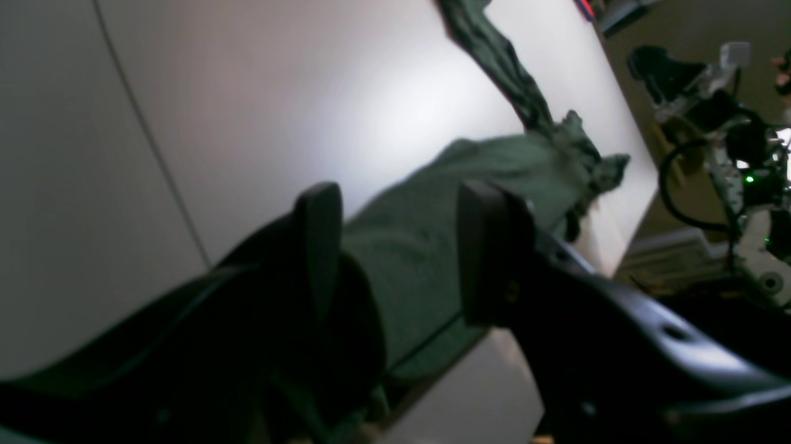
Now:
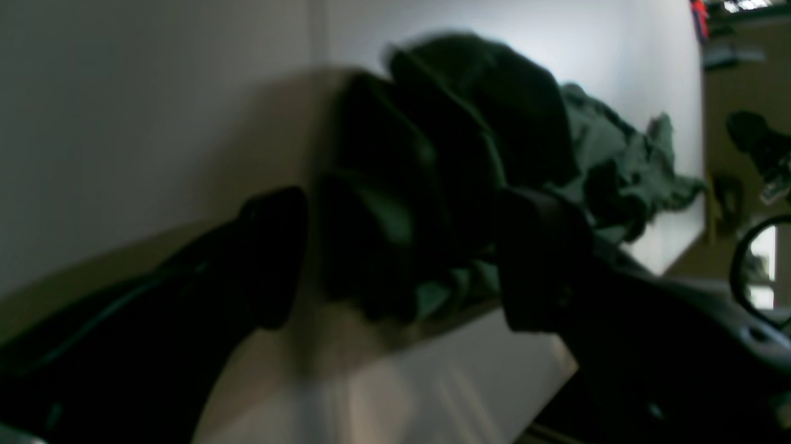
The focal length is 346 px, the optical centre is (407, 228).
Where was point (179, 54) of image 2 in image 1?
[97, 310]
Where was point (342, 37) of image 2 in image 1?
[230, 223]
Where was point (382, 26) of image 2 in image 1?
[263, 195]
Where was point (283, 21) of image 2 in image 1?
[175, 240]
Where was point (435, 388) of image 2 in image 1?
out of view
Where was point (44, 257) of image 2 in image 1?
out of view
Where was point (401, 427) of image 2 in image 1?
out of view
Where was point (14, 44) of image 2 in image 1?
out of view
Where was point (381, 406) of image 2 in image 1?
out of view
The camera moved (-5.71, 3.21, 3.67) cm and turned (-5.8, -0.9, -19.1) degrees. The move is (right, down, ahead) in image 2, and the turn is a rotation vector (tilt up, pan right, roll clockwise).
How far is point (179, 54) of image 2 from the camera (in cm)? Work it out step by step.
In image 1: (97, 310)
Lens distortion: small
With the camera's turn undone = (97, 310) rotated by (5.8, 0.9, 19.1) degrees = (104, 171)
Disparity in y = 171 - 54 = 117 px
Pixels from centre = 171 - 228 = -57 px
Depth = (focal length * move down - pixels from centre * move ahead) / disparity = (346 * 3.21 - (-57) * 3.67) / 117 = (1110.66 - (-209.19)) / 117 = 1319.85 / 117 = 11.3 cm
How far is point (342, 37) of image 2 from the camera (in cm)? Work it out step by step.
In image 1: (230, 223)
Lens distortion: small
With the camera's turn undone = (230, 223) rotated by (5.8, 0.9, 19.1) degrees = (251, 131)
Disparity in y = 131 - 37 = 94 px
Pixels from centre = 131 - 228 = -97 px
Depth = (focal length * move down - pixels from centre * move ahead) / disparity = (346 * 3.21 - (-97) * 3.67) / 94 = (1110.66 - (-355.99)) / 94 = 1466.65 / 94 = 15.6 cm
